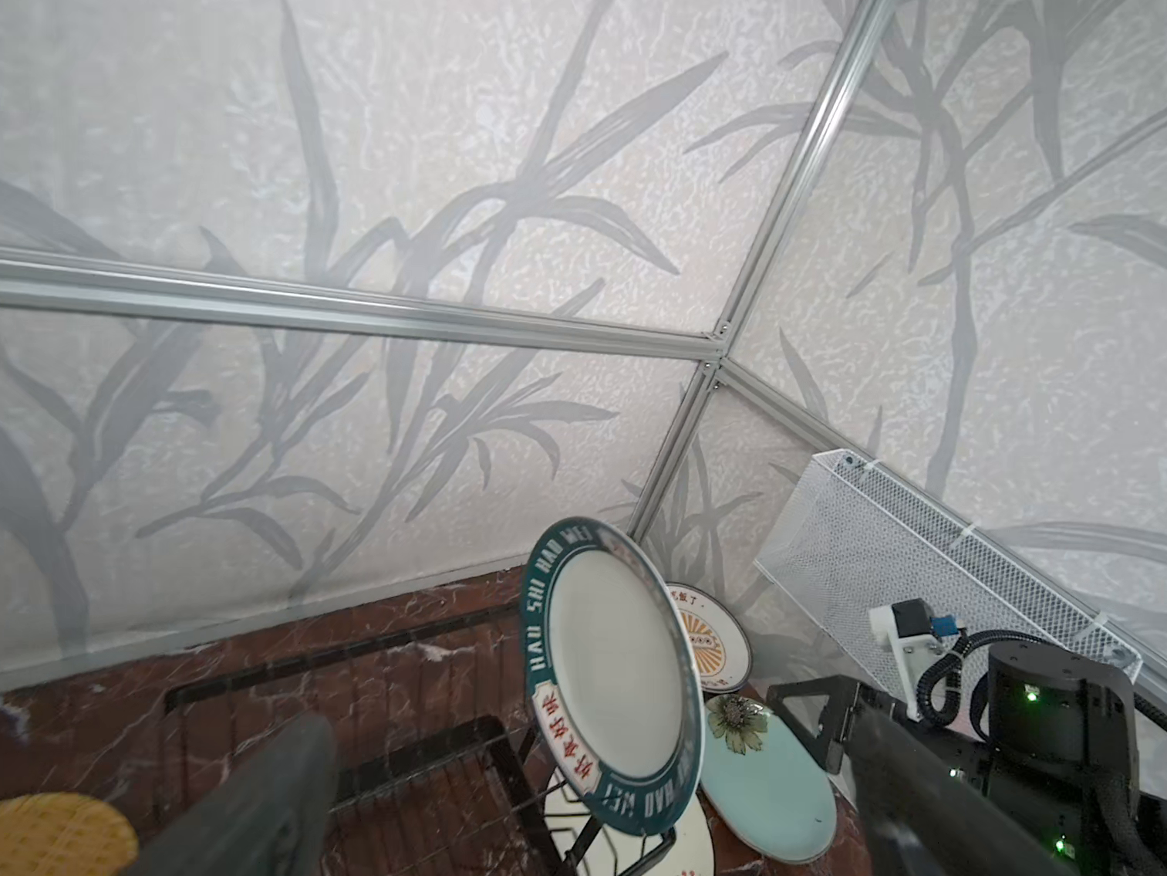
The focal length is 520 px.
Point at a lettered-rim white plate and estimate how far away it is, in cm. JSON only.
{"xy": [716, 637], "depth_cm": 86.9}
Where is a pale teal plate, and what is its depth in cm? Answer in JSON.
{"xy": [768, 789], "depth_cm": 67.8}
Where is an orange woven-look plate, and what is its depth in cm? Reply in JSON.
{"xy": [28, 853], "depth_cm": 40.1}
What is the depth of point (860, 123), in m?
0.708
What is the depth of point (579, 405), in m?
0.798
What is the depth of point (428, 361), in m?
0.608
